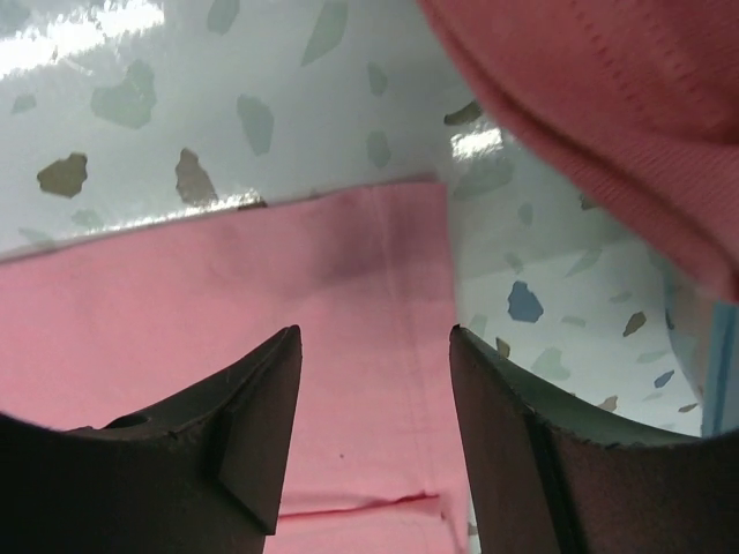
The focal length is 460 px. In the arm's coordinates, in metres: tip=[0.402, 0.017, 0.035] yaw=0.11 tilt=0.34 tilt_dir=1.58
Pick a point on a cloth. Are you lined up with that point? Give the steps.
Cloth: pixel (113, 323)
Spot straight below the gripper: (372, 297)
Gap right in the image ~ -0.100 m
Gap up in the image ~ -0.009 m
Image right, in the arm's axes = (cos(yaw), sin(yaw)) = (cos(0.11), sin(0.11)) = (0.994, 0.110)
Image up, in the arm's axes = (-sin(yaw), cos(yaw)) = (-0.110, 0.994)
Move = gap right * image right + gap up * image up = -0.100 * (0.994, 0.110) + (-0.009) * (-0.110, 0.994) = (-0.098, -0.020) m
Target = tip + move = (0.402, 0.017) + (-0.098, -0.020) = (0.304, -0.003) m
Distance to move = sqrt((-0.098)**2 + (-0.020)**2) = 0.100 m
Lined up (within 0.02 m)? 0.100 >= 0.02, so no
